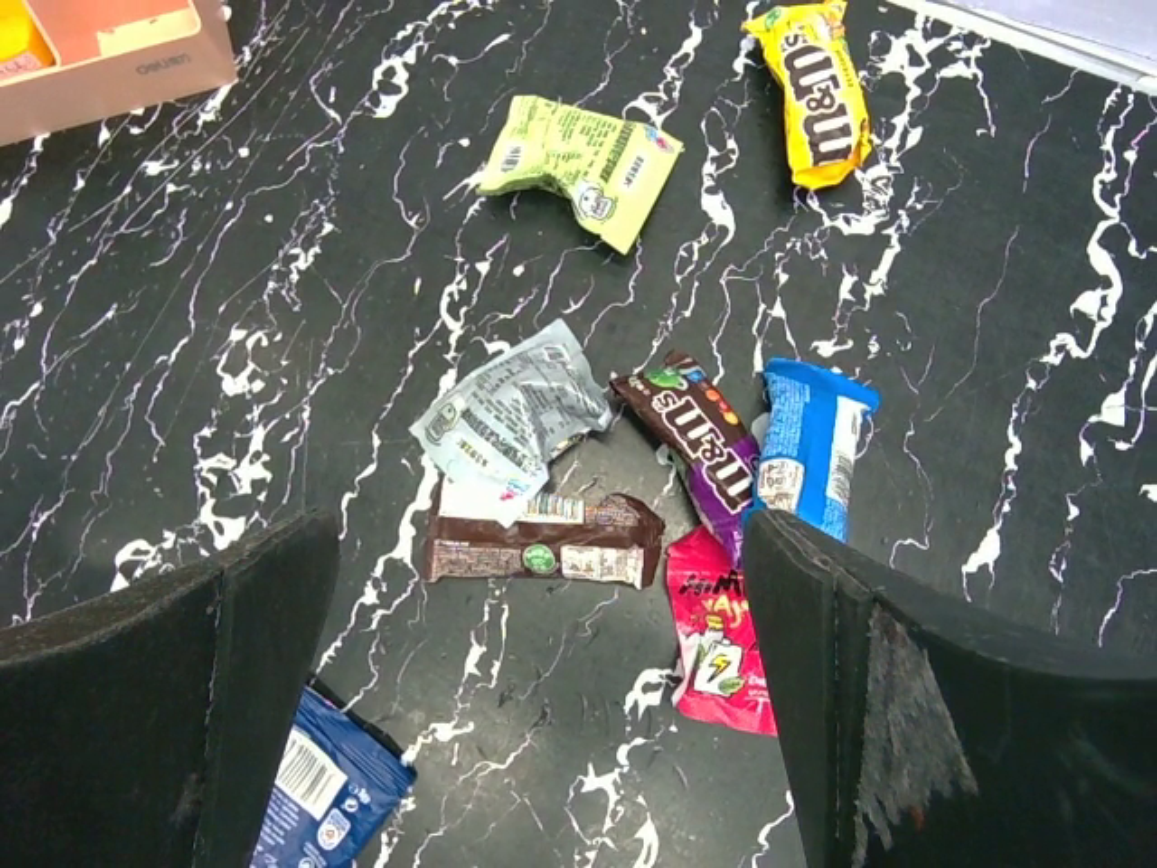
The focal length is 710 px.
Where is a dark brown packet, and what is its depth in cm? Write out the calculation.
Position in the image: (620, 525)
Edges: (428, 532), (662, 546)
Apparent size = sqrt((662 - 428)**2 + (546 - 532)**2) = 234 px
Actual size ~ 12.2 cm
Distance from the camera = focal length * actual size / apparent size = 710 * 12.2 / 234 = 37.0 cm
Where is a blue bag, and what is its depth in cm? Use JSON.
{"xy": [338, 785], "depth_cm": 35.0}
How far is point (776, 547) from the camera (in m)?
0.13
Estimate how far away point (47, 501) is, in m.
0.40
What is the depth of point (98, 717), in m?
0.07
